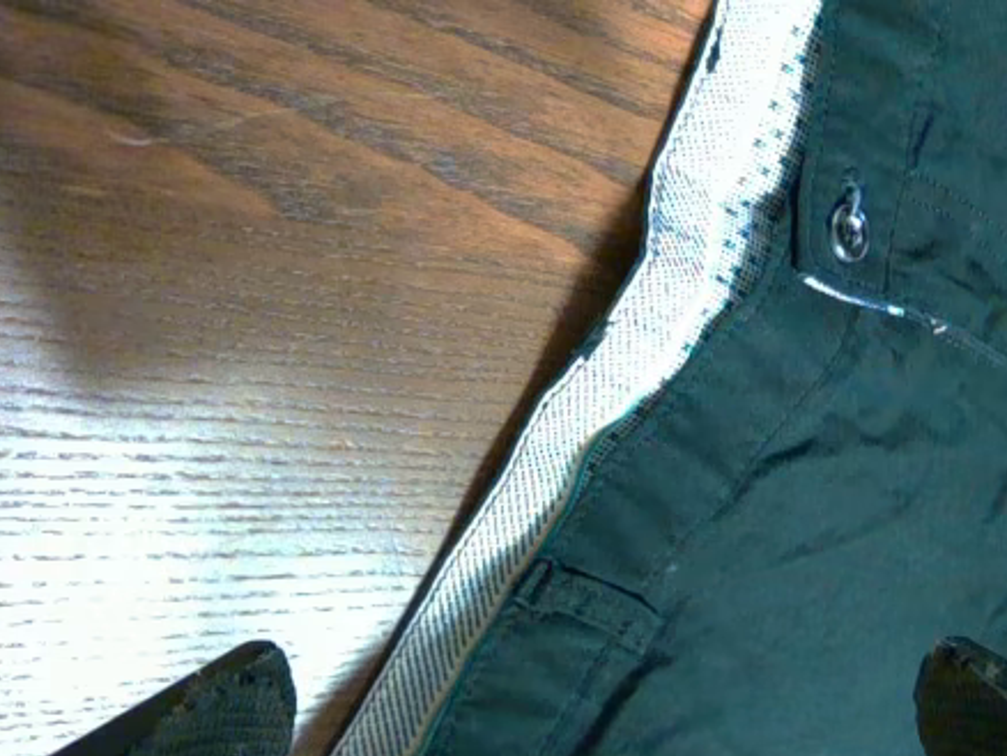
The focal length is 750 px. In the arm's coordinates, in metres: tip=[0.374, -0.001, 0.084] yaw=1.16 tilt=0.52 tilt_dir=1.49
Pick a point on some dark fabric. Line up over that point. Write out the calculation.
Dark fabric: pixel (982, 469)
Spot straight below the gripper: (414, 456)
Error right in the picture ~ 0.195 m
Error up in the picture ~ -0.034 m
Picture right, in the arm's axes = (cos(yaw), sin(yaw)) = (cos(1.16), sin(1.16)) = (0.399, 0.917)
Picture up, in the arm's axes = (-sin(yaw), cos(yaw)) = (-0.917, 0.399)
Move = error right * picture right + error up * picture up = 0.195 * (0.399, 0.917) + (-0.034) * (-0.917, 0.399) = (0.109, 0.165) m
Target = tip + move = (0.374, -0.001) + (0.109, 0.165) = (0.483, 0.164) m
Distance to move = sqrt(0.109**2 + 0.165**2) = 0.198 m
Lined up already (within 0.02 m)? 0.198 >= 0.02, so no
